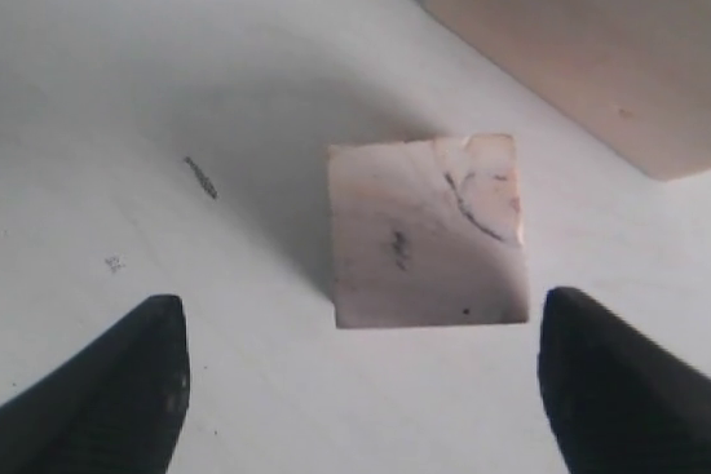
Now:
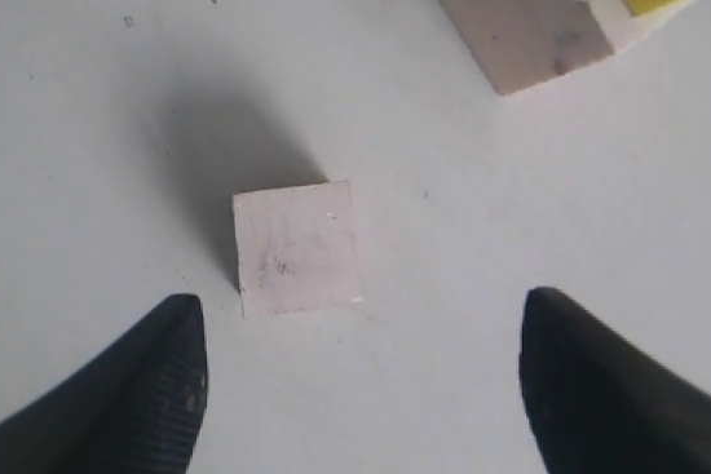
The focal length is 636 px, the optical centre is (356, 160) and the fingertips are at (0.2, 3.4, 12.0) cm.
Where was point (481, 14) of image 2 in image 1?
[593, 87]
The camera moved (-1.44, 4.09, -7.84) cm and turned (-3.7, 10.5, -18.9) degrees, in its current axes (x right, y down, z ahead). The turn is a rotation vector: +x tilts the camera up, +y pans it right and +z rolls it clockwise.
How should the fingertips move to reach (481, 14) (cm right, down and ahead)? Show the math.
Match in image 1: (593, 87)
Lens distortion: small
With the camera's turn undone = (593, 87) rotated by (3.7, -10.5, 18.9) degrees = (487, 109)
Disparity in y = 109 - 14 = 95 px
Pixels from centre = 109 - 160 = -51 px
Depth = (focal length * move down - pixels from centre * move ahead) / disparity = (636 * 4.09 - (-51) * (-7.84)) / 95 = (2601.24 - 399.84) / 95 = 2201.4 / 95 = 23.2 cm
Right of the camera = (x - centre x) * depth / focal length = (481 - 356) * 23.2 / 636 = 4.6 cm
Down from the camera = (y - centre y) * depth / focal length = (14 - 160) * 23.2 / 636 = -5.3 cm
Offset = (right, down, depth) - fingertips = (4.6, -5.3, 23.2) - (0.2, 3.4, 12.0) = (4.4, -8.7, 11.2) cm
Between the fingers? no
